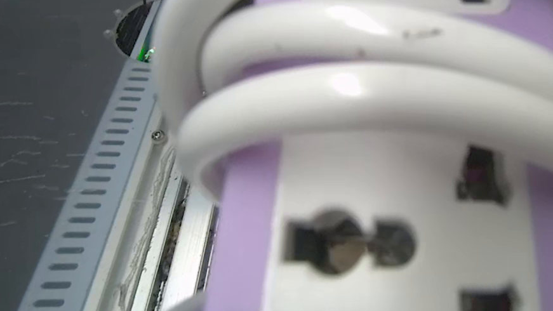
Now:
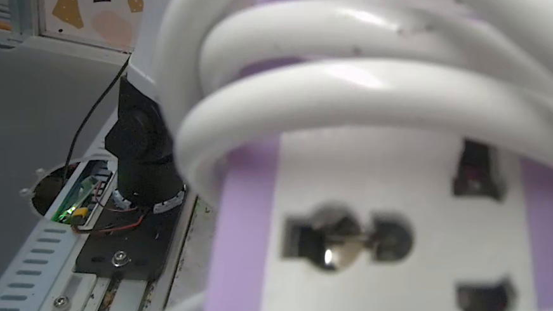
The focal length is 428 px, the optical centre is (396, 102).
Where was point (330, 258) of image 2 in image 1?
moved
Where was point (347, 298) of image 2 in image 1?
moved
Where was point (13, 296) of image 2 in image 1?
[116, 129]
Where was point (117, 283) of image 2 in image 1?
hidden
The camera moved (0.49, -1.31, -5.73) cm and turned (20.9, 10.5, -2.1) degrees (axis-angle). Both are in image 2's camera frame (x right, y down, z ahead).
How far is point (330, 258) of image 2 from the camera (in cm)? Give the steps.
Same point in image 1: it moved, so can't triangulate
Depth ≈ 5.5 cm
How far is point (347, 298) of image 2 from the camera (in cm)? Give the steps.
Same point in image 1: it moved, so can't triangulate
Depth ≈ 5.2 cm
